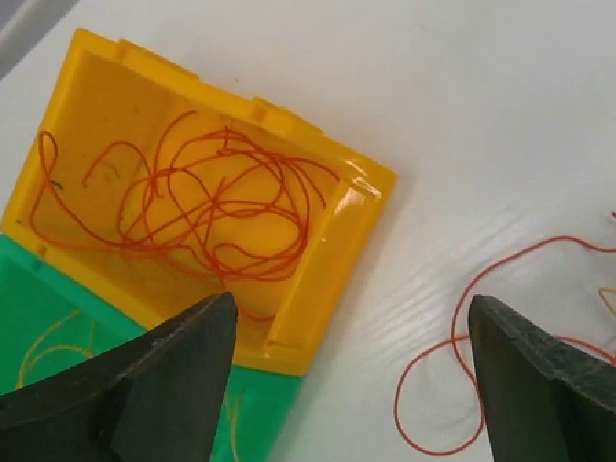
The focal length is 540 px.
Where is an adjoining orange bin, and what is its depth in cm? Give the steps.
Location: (168, 190)
Edges: (36, 141), (348, 275)
Size in the image = sqrt((348 - 36)^2 + (275 - 141)^2) = 340 px
True size: about 18.3 cm
Distance = focal length * true size / size in the image = 540 * 18.3 / 340 = 29.1 cm
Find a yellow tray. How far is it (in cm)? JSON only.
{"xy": [118, 92], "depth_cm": 31.3}
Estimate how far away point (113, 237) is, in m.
0.337
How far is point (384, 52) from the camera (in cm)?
30.7
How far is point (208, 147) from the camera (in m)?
0.335
